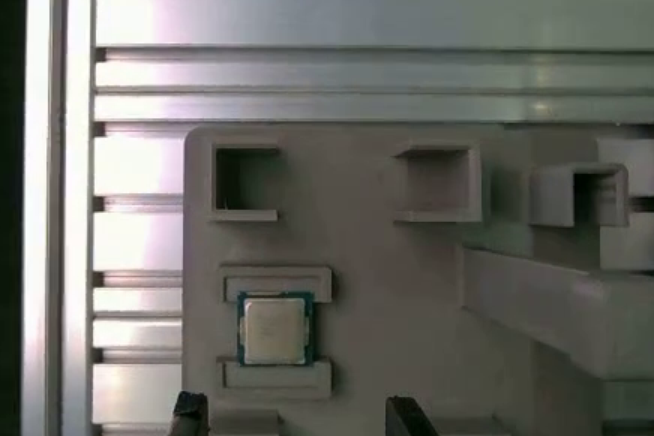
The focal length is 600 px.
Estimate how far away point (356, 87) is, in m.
0.318
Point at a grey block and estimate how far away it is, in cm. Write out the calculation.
Pixel: (269, 279)
Endpoints: (221, 283), (330, 283)
Size in pixels = 330 - 221 = 109 px
Actual size ~ 5.5 cm
Depth = focal length * actual size / size in pixels = 600 * 5.5 / 109 = 30.3 cm
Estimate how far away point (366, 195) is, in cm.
30.9
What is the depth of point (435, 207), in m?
0.307
